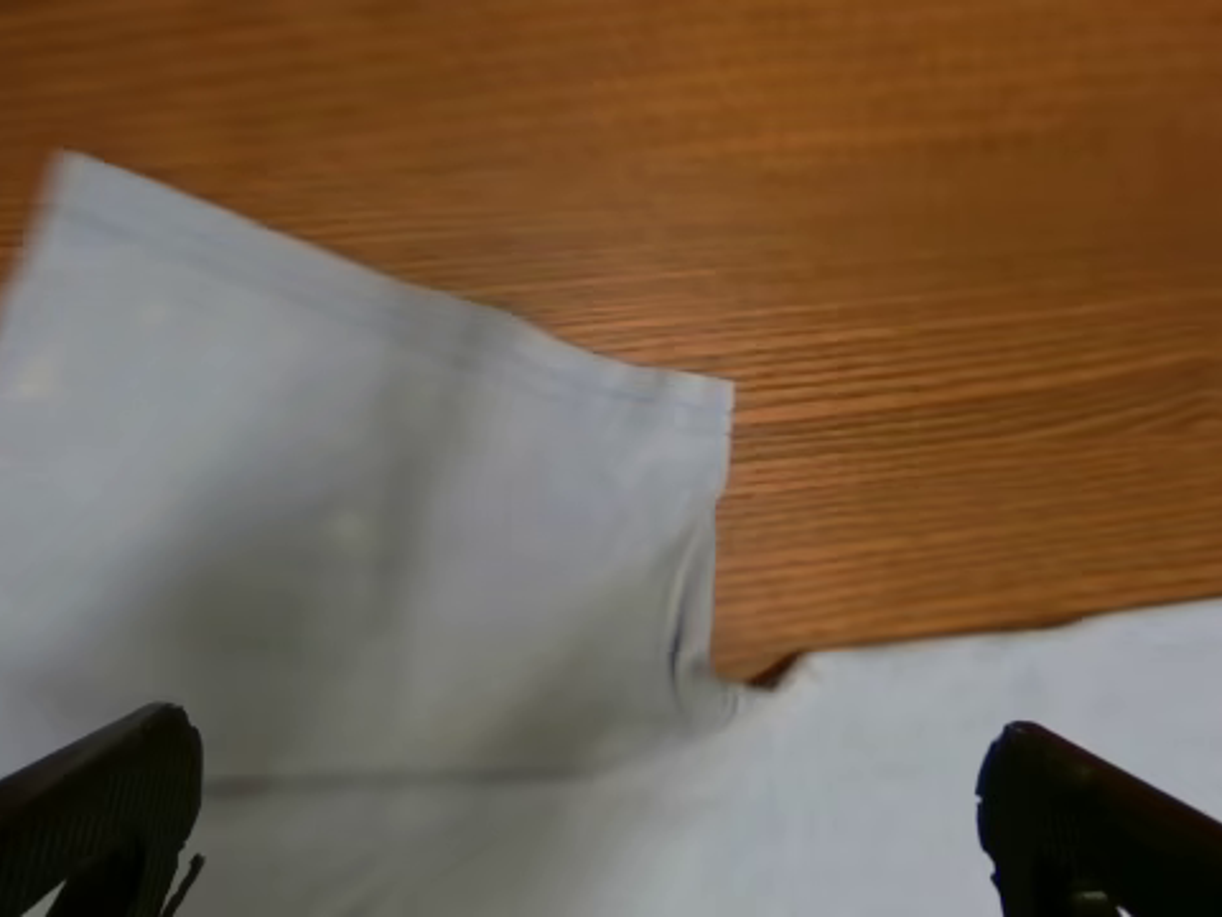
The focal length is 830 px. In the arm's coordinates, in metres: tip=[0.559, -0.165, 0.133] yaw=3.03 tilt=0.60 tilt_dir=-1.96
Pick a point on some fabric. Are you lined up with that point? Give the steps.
Fabric: at (314, 510)
Going straight down, the gripper lands at: (500, 637)
Gap right in the picture ≈ -0.050 m
Gap up in the picture ≈ 0.034 m
Picture right, in the arm's axes = (cos(yaw), sin(yaw)) = (cos(3.03), sin(3.03)) = (-0.994, 0.111)
Picture up, in the arm's axes = (-sin(yaw), cos(yaw)) = (-0.111, -0.994)
Move = gap right · picture right + gap up · picture up = -0.050 · (-0.994, 0.111) + 0.034 · (-0.111, -0.994) = (0.046, -0.039) m
Goal = tip + move = (0.559, -0.165) + (0.046, -0.039) = (0.605, -0.204) m
Length of the move = √(0.046² + (-0.039)²) = 0.060 m
Lined up (within 0.02 m)? 0.060 ≥ 0.02, so no
